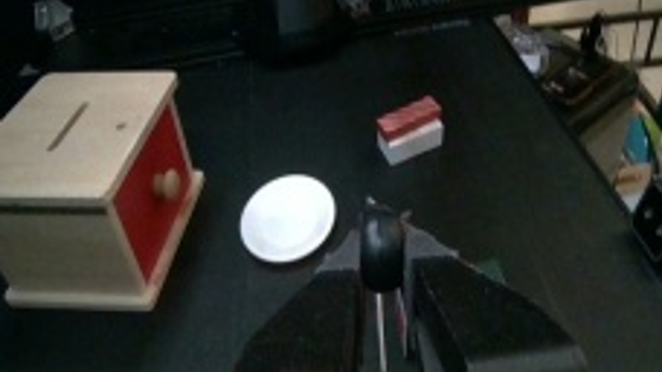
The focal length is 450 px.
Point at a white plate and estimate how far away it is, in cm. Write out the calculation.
Pixel: (285, 219)
Edges: (242, 219), (335, 219)
Apparent size = 335 - 242 = 93 px
Physical size ~ 9.8 cm
Distance from the camera = focal length * physical size / apparent size = 450 * 9.8 / 93 = 47.4 cm
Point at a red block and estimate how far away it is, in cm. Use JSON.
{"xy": [410, 126], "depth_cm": 52.5}
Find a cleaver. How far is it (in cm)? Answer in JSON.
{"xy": [378, 260], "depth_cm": 12.3}
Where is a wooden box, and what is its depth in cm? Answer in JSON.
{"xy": [88, 190], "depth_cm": 35.3}
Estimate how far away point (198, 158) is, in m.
0.55
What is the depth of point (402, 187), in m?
0.50
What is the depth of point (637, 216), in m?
0.44
